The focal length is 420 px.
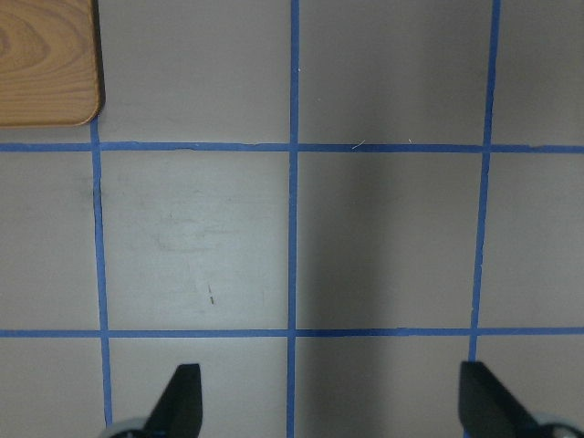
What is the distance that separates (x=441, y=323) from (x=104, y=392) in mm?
453

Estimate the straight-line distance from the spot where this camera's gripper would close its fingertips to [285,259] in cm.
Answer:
37.9

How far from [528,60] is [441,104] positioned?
0.392 feet

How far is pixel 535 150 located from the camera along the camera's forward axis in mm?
531

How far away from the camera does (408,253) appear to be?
1.780ft

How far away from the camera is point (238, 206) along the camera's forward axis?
528 millimetres

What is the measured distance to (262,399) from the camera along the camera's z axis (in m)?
0.562

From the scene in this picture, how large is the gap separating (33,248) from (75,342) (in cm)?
13.1

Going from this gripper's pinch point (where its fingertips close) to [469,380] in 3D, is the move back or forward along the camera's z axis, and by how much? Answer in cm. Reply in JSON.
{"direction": "back", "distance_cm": 2.3}

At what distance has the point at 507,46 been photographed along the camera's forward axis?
513 mm

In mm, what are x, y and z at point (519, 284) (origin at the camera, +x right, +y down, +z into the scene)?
(293, 87, 552)

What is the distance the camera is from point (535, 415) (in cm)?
57.7

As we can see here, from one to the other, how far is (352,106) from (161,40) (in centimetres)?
24.2

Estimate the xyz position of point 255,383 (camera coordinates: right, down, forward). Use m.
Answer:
(-0.053, 0.219, 0.559)

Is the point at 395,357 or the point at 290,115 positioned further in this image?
the point at 395,357

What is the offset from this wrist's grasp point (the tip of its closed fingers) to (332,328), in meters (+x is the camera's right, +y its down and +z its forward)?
(0.036, 0.087, 0.392)

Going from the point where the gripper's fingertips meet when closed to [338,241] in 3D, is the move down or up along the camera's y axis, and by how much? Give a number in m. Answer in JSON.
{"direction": "up", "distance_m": 0.029}

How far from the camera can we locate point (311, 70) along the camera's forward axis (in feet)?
1.672

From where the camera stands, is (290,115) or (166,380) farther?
(166,380)

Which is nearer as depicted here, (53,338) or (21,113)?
(21,113)

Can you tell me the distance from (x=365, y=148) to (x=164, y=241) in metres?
0.277

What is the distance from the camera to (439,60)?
513 millimetres

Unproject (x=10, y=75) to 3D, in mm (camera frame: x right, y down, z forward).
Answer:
(-338, -169, 497)

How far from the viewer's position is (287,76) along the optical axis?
1.672 feet

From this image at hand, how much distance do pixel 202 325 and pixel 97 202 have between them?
0.203m
